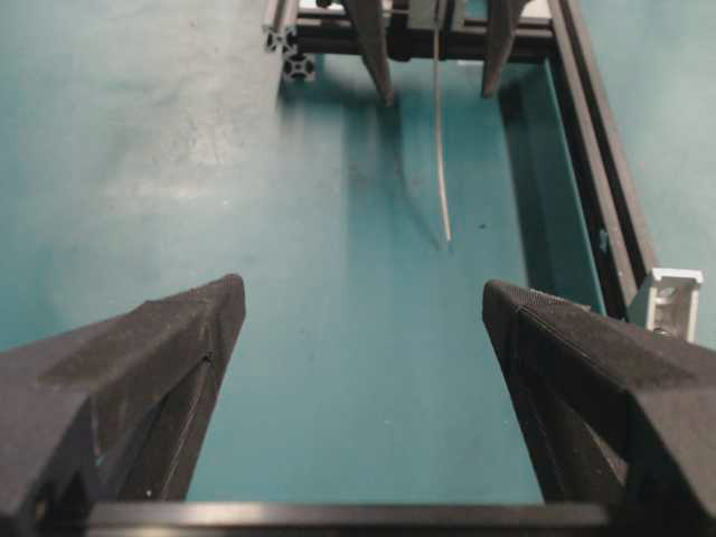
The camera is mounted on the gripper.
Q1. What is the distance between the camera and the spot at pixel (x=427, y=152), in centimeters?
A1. 39.8

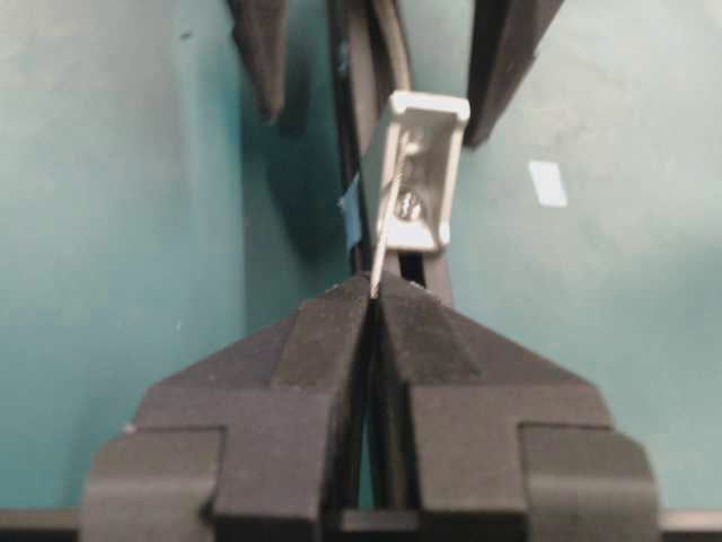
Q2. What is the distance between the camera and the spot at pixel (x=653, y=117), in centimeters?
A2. 28.2

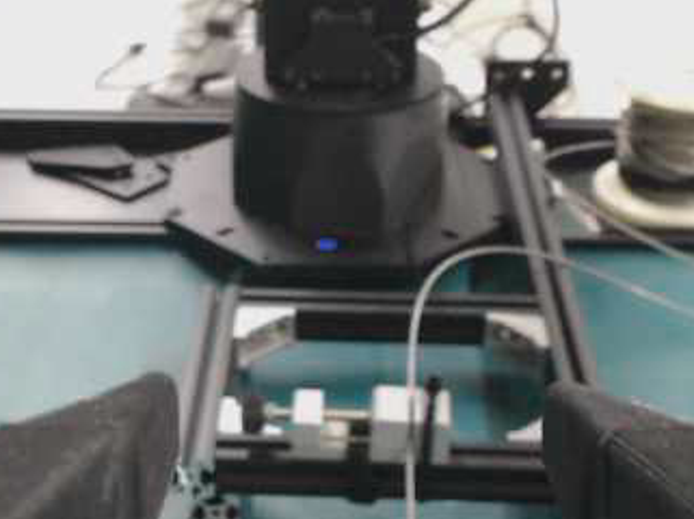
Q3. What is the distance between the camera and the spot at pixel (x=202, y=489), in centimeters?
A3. 56.5

